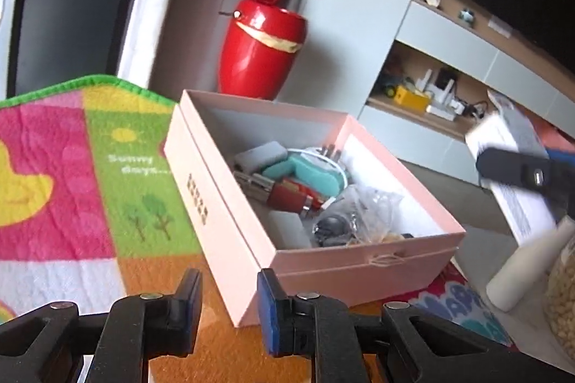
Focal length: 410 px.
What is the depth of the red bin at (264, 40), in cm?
132.3
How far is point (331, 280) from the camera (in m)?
0.252
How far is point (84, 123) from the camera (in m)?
0.387
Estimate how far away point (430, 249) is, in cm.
28.8
